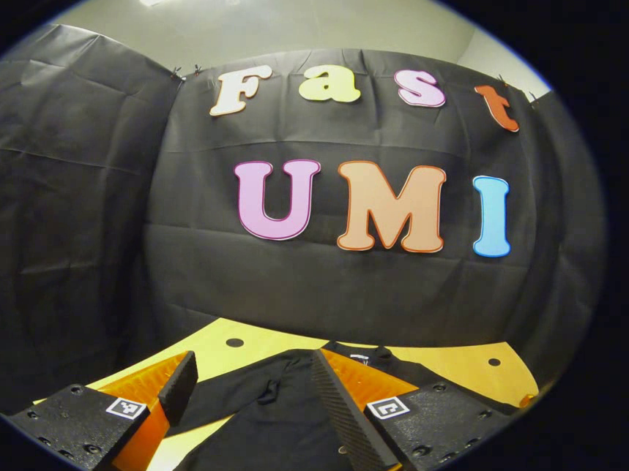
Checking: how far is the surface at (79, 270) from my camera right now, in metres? Roughly 0.443 metres.
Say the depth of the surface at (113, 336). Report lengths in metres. It's 0.551 metres away.
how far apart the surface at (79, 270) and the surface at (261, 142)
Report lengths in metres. The distance is about 0.818 metres.
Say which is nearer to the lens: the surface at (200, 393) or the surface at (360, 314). The surface at (200, 393) is in front.
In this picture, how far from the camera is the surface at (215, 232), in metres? Its depth is about 0.781 metres.
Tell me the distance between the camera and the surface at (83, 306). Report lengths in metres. Roughly 0.440 metres.
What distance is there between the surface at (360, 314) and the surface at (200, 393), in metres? Approximately 0.532 metres.
